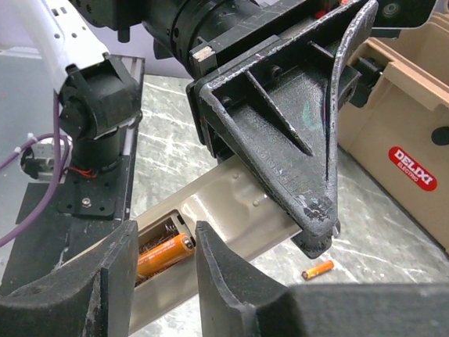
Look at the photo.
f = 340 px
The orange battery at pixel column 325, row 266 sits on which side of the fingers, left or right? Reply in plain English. Relative to the gripper, the orange battery at pixel column 325, row 266 is on the right.
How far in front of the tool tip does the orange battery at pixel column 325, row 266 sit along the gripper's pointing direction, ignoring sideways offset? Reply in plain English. The along-axis distance from the fingertips to the orange battery at pixel column 325, row 266 works out to 11.1 centimetres.
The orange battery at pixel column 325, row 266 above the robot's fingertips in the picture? No.
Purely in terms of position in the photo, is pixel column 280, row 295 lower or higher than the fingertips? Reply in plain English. Pixel column 280, row 295 is lower in the photo.
